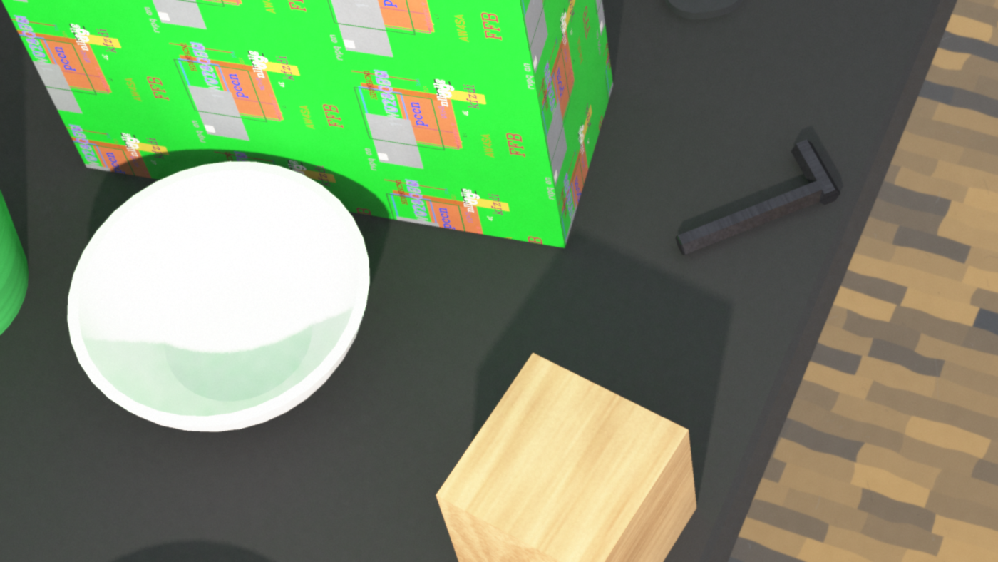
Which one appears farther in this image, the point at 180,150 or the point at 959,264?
the point at 959,264

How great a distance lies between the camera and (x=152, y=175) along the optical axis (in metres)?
0.663

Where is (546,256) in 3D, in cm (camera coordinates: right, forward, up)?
(1.4, 63.4, 0.7)

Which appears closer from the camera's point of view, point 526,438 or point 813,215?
point 526,438

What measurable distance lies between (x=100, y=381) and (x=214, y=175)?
71 millimetres

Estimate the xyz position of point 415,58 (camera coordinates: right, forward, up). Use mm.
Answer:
(-22, 570, 58)

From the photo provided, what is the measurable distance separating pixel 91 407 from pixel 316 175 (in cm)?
9.3

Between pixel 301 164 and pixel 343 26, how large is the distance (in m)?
0.076

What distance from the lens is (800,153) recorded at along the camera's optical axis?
2.085 ft

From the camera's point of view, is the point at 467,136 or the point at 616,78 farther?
the point at 616,78

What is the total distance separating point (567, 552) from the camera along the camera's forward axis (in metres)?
0.536

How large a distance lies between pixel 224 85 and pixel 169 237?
0.054 metres

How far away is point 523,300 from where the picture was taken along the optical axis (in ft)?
2.060

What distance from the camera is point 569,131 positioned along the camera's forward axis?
0.615m

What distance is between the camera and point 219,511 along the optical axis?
23.82 inches

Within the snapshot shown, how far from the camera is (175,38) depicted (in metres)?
0.593

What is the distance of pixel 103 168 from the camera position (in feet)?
2.191
